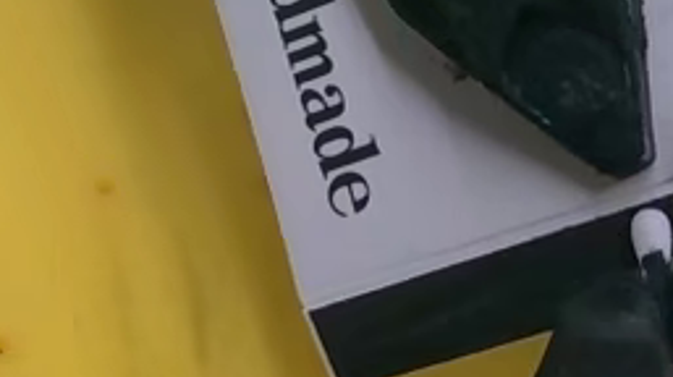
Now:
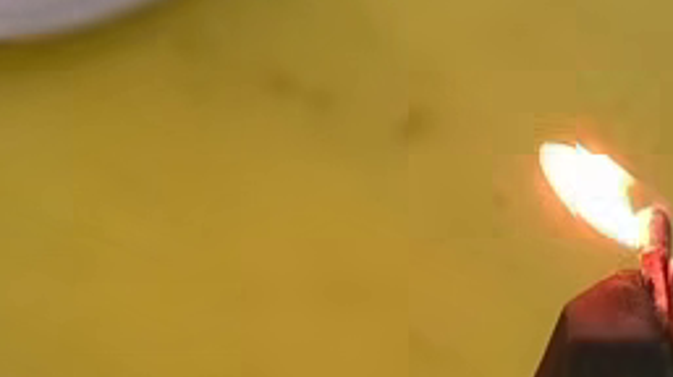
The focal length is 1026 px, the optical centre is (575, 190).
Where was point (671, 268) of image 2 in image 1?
on the gripper
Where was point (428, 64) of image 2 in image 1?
out of view
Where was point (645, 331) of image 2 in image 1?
on the gripper
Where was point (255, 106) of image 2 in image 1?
out of view
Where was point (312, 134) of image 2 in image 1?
out of view
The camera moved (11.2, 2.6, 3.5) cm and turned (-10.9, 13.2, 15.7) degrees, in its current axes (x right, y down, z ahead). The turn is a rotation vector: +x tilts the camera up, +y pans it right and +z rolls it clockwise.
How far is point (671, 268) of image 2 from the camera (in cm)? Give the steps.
In image 1: it moves with the camera, so can't triangulate
Estimated depth: about 9.5 cm
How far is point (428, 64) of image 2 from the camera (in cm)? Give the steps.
In image 1: out of view, so can't triangulate
Estimated depth: about 23.7 cm
